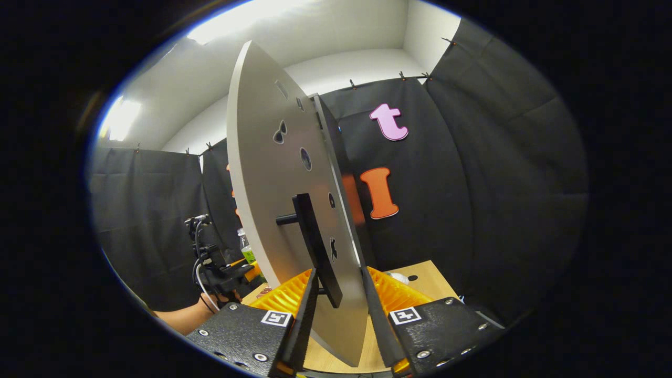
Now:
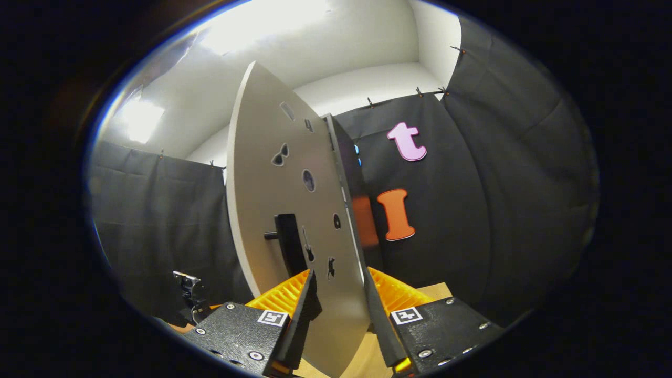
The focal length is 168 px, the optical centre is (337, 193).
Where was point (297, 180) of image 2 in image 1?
[296, 158]
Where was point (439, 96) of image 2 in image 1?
[421, 81]
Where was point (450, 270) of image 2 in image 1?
[434, 248]
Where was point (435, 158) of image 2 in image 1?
[417, 139]
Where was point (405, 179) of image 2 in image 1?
[387, 158]
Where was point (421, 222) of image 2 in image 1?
[404, 200]
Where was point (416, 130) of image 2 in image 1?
[398, 111]
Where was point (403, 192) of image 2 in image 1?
[386, 171]
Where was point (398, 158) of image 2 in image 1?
[380, 138]
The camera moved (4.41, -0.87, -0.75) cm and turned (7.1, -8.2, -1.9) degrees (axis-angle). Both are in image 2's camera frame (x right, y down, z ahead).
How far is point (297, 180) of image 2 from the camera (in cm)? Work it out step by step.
Match in image 1: (296, 158)
Lens distortion: small
Without the rotation = (296, 158) rotated by (-7.1, 8.2, 1.9) degrees = (322, 179)
Shift in x = 322 - 297 = 25 px
Pixels from centre = 322 - 337 = -15 px
Depth = (focal length * move right - pixels from centre * move ahead) / shift = (168 * 4.41 - (-15) * (-0.75)) / 25 = (740.88 - 11.25) / 25 = 729.63 / 25 = 29.2 cm
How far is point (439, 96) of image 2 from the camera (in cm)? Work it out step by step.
Match in image 1: (421, 81)
Lens distortion: too large to triangulate
Depth ≈ 107.7 cm
